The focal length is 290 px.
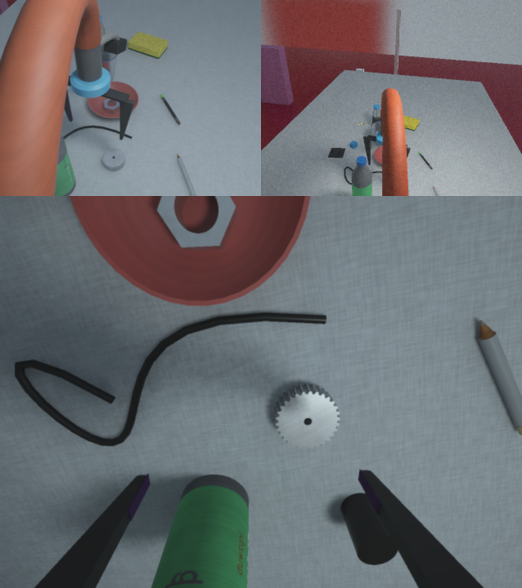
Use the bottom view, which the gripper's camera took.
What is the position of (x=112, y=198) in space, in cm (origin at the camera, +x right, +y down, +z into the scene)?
(-8.7, -11.4, 17.1)

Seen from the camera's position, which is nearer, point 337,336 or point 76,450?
point 337,336

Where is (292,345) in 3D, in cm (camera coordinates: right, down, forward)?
(2.4, -3.5, 21.9)

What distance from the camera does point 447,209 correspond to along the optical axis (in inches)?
7.41

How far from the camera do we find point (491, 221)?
0.628ft

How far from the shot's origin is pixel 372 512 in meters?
0.247

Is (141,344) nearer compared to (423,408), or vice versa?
(141,344)

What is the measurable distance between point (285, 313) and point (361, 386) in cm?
8.5

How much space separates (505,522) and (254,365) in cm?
29.6

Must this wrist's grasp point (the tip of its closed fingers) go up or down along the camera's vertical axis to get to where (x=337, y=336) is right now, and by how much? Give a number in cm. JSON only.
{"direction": "up", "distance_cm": 8.5}

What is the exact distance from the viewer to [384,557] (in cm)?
23.6

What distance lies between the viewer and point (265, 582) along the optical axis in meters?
0.311

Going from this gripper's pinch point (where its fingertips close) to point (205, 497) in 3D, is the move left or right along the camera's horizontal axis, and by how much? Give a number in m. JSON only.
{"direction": "left", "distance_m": 0.041}

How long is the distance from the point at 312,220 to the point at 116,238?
0.400 feet

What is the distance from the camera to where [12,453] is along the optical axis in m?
0.246

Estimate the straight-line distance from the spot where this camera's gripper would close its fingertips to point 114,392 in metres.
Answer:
0.142

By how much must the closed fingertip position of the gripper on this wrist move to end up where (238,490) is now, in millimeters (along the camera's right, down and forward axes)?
(-16, 41, 101)

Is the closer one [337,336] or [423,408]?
[337,336]

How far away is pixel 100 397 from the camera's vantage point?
224 millimetres

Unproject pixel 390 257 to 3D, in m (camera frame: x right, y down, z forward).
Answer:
(0.088, -0.091, 0.198)

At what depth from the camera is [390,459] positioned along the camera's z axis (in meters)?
0.258

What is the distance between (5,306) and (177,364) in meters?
0.123

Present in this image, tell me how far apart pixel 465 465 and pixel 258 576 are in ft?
0.761

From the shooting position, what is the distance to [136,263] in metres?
0.178

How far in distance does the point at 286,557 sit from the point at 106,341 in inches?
10.35
